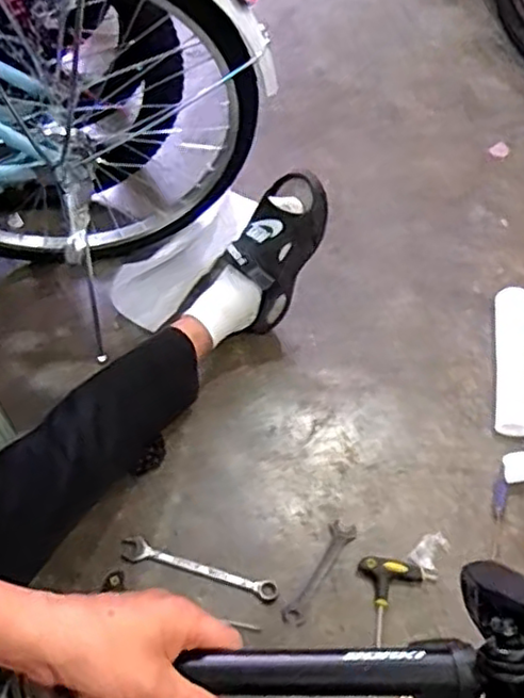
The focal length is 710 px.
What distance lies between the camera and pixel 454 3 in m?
1.80

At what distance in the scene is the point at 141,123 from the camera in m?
1.04

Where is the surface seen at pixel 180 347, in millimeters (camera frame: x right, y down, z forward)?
(-120, -1, 1029)

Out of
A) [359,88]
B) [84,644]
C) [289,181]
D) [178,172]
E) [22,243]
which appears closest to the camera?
[84,644]

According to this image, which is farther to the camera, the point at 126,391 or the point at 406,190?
the point at 406,190

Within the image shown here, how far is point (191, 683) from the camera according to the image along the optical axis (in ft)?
1.42

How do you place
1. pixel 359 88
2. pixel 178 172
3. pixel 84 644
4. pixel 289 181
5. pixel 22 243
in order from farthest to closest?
pixel 359 88 > pixel 178 172 > pixel 22 243 > pixel 289 181 > pixel 84 644

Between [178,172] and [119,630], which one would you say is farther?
[178,172]

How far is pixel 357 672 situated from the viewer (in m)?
0.43

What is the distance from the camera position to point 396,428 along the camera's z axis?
1089mm

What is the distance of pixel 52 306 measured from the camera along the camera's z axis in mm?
1174

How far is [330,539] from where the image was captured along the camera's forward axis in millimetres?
978

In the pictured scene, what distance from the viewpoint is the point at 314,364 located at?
1152 mm

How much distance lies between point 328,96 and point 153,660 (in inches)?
53.12

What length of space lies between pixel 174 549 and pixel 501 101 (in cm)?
117.5

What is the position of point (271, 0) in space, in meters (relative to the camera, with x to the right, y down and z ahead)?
(0.018, -0.842, 1.746)

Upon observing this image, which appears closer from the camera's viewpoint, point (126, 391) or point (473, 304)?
point (126, 391)

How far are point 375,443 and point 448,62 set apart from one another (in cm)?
99.8

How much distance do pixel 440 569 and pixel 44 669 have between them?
2.198ft

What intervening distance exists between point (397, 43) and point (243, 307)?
3.186 feet

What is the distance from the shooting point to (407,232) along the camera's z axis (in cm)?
135.6

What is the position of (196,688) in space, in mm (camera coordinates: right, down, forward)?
(-41, 209, 430)

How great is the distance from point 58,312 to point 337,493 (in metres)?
0.54
